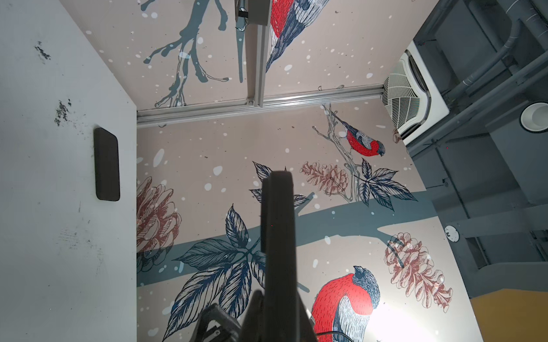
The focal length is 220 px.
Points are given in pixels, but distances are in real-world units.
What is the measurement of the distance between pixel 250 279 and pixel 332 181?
15.53 inches

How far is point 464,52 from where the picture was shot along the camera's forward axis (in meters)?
1.912

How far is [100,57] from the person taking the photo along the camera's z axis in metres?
0.548

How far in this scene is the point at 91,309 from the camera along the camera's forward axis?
0.394 meters

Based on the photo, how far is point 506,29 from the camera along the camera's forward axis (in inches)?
66.07

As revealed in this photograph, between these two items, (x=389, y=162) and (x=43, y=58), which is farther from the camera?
(x=389, y=162)

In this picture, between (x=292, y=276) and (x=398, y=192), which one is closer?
(x=292, y=276)

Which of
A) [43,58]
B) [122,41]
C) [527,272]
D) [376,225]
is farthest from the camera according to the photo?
[527,272]

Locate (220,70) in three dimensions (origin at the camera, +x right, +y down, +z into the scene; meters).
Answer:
(-0.168, -0.294, 0.696)

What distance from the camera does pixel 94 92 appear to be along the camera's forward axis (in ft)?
1.652

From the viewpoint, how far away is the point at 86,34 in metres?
0.514

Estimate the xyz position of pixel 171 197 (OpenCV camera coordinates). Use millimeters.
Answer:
(-327, 80, 705)

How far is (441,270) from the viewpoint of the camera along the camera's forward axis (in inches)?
27.09

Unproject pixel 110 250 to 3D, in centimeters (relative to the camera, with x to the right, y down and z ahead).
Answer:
(-35.4, 16.2, 47.8)

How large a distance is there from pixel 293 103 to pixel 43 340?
0.828m

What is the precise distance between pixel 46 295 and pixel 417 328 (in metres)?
0.852

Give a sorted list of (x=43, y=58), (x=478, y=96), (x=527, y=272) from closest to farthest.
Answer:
1. (x=43, y=58)
2. (x=527, y=272)
3. (x=478, y=96)

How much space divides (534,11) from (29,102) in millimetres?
2307

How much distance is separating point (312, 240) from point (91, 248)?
0.542 m

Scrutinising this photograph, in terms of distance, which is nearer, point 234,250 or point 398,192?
point 234,250

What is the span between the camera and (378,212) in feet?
2.406

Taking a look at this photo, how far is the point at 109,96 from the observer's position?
0.565 m

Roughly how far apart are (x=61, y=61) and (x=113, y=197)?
0.263 m
